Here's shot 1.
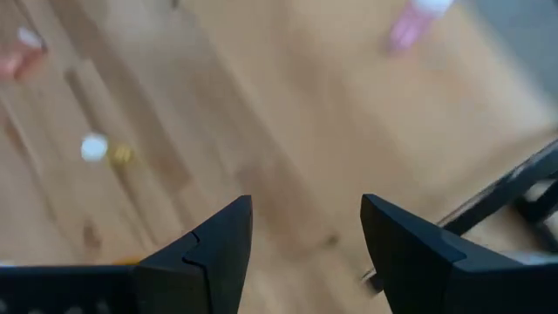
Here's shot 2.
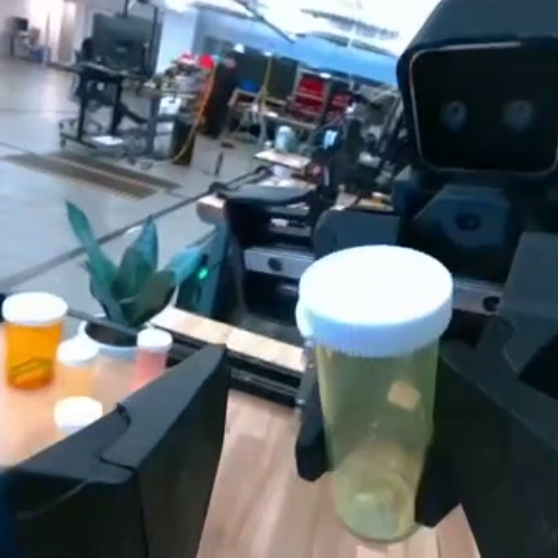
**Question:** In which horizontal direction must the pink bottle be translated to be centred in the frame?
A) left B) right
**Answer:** B)

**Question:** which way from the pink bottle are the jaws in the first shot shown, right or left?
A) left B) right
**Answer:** A)

